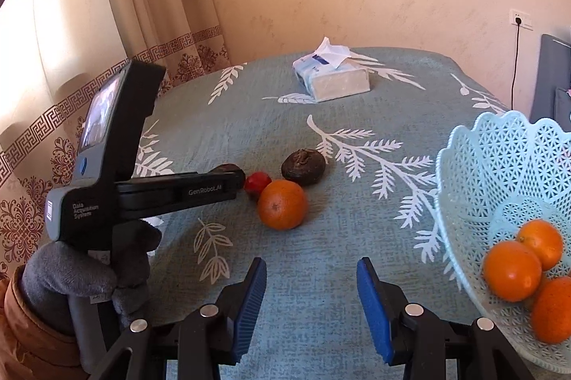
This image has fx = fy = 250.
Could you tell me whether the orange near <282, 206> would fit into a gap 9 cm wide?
Yes.
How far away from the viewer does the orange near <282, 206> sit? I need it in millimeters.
Around 178 mm.
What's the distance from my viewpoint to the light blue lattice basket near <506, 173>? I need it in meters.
Around 0.170 m.
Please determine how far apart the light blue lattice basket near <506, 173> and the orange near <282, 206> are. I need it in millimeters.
Around 202 mm.
